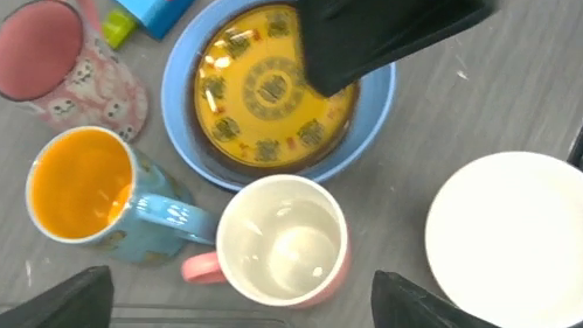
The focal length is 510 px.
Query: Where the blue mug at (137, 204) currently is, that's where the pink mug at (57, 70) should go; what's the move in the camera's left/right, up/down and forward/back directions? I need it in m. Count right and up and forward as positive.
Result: [+0.067, -0.101, -0.036]
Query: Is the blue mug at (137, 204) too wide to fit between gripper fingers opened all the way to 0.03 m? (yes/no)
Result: Yes
